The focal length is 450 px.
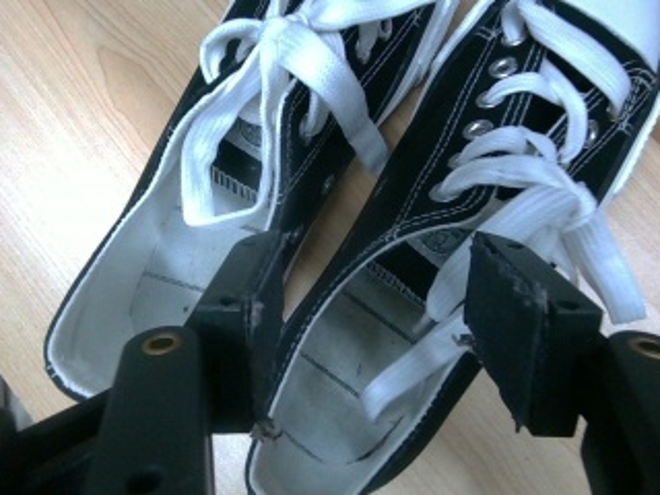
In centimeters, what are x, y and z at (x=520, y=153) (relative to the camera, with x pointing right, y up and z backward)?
(6.2, 3.0, -14.4)

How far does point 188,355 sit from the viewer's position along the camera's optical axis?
0.217ft

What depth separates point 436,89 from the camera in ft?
0.574

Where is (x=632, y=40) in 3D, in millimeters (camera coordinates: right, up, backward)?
(112, 77, -164)

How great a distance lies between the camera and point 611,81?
15.7 cm

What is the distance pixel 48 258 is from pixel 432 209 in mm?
176

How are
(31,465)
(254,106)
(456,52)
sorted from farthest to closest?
(456,52)
(254,106)
(31,465)

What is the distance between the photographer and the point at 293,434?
0.599ft

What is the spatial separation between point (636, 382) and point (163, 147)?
0.138 m

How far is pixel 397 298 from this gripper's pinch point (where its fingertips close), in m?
0.078

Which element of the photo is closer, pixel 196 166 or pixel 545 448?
pixel 196 166

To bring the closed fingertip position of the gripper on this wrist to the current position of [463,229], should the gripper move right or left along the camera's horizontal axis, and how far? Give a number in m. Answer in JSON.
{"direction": "right", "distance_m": 0.032}

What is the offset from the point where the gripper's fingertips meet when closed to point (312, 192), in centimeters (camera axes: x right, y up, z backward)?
(-1.5, 2.6, -4.5)

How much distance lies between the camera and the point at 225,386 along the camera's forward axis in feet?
0.249

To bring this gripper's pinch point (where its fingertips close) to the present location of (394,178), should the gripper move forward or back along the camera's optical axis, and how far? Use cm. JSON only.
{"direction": "forward", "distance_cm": 4.5}

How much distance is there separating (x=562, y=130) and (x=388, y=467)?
0.128 metres

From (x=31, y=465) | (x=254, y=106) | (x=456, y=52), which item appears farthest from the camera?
(x=456, y=52)

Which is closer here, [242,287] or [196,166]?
[242,287]

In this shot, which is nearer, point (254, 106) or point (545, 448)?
point (254, 106)

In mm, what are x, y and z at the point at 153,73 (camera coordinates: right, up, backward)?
(-86, 85, -217)

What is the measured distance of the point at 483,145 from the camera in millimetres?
148

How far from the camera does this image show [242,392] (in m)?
0.076

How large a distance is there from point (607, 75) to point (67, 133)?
23.1 cm

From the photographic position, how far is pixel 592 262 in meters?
0.129

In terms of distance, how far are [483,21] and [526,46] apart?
2.2 centimetres

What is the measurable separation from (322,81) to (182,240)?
0.351 feet

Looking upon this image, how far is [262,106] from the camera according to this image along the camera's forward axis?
0.126 m
